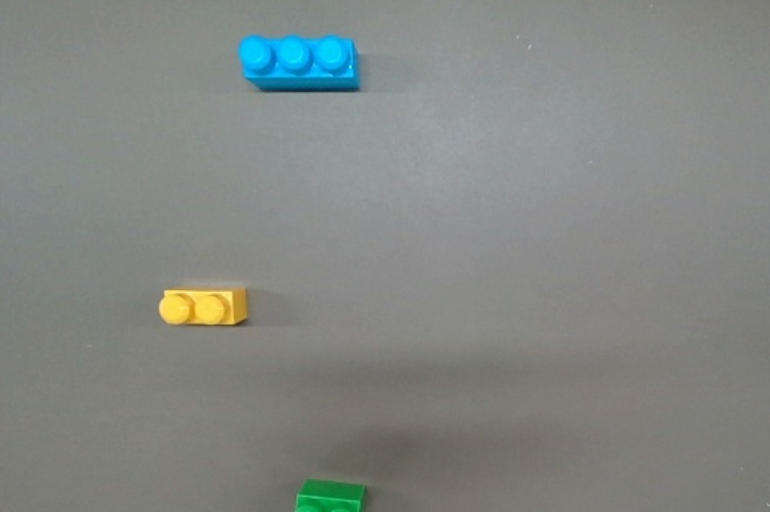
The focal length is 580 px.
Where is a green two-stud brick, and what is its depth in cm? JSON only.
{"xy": [328, 503], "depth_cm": 56.1}
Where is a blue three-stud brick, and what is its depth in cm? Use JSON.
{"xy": [297, 61], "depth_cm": 47.7}
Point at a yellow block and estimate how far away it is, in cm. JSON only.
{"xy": [207, 308], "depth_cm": 51.5}
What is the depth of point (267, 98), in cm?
52.9
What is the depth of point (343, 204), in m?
0.55
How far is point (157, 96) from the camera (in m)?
0.53
